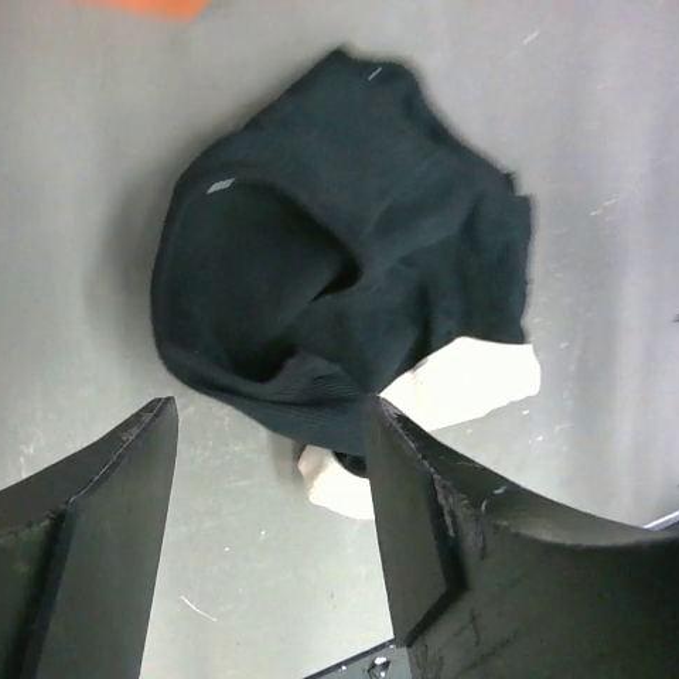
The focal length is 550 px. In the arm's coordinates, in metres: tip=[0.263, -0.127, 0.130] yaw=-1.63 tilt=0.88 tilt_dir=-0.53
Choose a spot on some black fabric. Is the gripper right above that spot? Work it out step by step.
Black fabric: pixel (340, 239)
Going straight down, the gripper lands at: (173, 368)
Offset right in the image ≈ 0.082 m
Offset up in the image ≈ 0.052 m
Image right, in the arm's axes = (cos(yaw), sin(yaw)) = (cos(-1.63), sin(-1.63)) = (-0.059, -0.998)
Image up, in the arm's axes = (-sin(yaw), cos(yaw)) = (0.998, -0.059)
Move = offset right · image right + offset up · image up = 0.082 · (-0.059, -0.998) + 0.052 · (0.998, -0.059) = (0.047, -0.085) m
Target = tip + move = (0.263, -0.127) + (0.047, -0.085) = (0.310, -0.212) m
Length of the move = √(0.047² + (-0.085)²) = 0.097 m
Lined up (within 0.02 m)? 0.097 ≥ 0.02, so no
